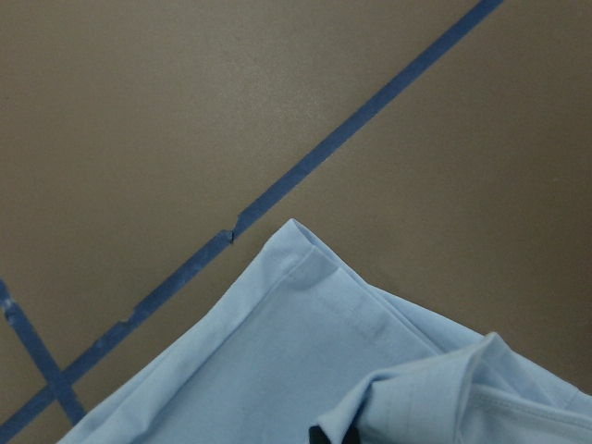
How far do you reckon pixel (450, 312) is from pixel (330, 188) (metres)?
0.093 metres

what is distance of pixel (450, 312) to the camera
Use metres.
0.221 metres

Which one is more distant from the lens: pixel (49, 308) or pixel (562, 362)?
Pixel (49, 308)

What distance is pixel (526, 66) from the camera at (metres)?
0.253 metres

